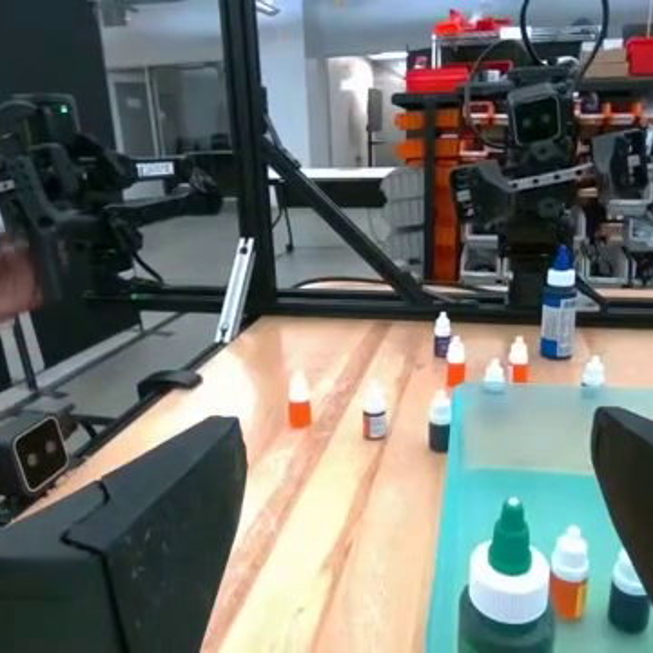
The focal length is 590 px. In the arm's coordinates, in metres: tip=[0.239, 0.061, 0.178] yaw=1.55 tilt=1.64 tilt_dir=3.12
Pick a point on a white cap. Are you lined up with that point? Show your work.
White cap: pixel (570, 555)
Going straight down, the gripper lands: below the image
Gap right in the image ≈ 0.086 m
Gap up in the image ≈ 0.147 m
Image right, in the arm's axes = (cos(yaw), sin(yaw)) = (cos(1.55), sin(1.55)) = (0.021, 1.000)
Image up, in the arm's axes = (-sin(yaw), cos(yaw)) = (-1.000, 0.021)
Move = gap right × image right + gap up × image up = 0.086 × (0.021, 1.000) + 0.147 × (-1.000, 0.021) = (-0.145, 0.089) m
New position = tip + move = (0.239, 0.061) + (-0.145, 0.089) = (0.094, 0.150) m
Distance to move = √((-0.145)² + 0.089²) = 0.170 m
Lined up (within 0.02 m)? 0.170 ≥ 0.02, so no
